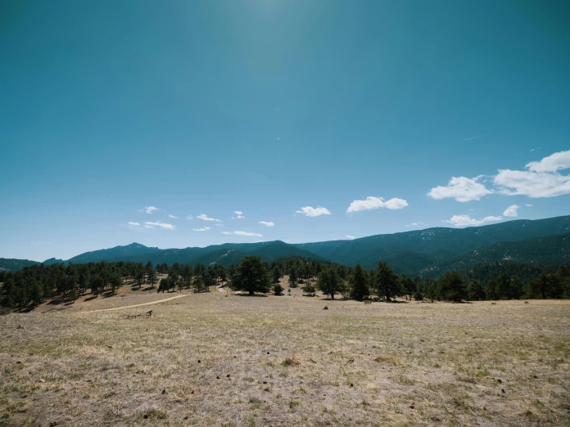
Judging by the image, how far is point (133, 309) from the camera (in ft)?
134

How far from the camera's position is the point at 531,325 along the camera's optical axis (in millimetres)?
25594

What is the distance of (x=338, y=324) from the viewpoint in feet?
91.5

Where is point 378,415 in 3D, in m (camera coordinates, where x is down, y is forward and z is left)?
(7.12, 8.62, -3.26)

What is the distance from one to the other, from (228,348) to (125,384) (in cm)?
726

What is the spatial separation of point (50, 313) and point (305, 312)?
34901 millimetres

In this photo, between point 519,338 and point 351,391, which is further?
point 519,338

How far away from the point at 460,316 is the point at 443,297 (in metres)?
48.6

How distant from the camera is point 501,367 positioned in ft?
43.9

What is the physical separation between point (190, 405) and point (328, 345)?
1155cm

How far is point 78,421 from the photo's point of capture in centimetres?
789

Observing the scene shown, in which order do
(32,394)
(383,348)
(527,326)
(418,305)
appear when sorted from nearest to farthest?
(32,394)
(383,348)
(527,326)
(418,305)

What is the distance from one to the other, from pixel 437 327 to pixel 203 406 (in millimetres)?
25535

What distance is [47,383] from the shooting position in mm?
10530

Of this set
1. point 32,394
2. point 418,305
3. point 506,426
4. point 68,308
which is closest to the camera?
point 506,426

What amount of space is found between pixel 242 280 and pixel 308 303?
27941 mm

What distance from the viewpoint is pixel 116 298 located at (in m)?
67.9

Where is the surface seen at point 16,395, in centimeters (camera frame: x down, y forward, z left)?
(704, 936, 1024)

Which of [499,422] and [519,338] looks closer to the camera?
[499,422]

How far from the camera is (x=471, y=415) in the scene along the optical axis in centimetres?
871

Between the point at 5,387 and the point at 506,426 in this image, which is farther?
the point at 5,387

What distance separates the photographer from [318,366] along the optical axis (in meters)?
13.6

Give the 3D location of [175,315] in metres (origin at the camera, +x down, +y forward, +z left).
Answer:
(14.23, 33.69, 14.93)
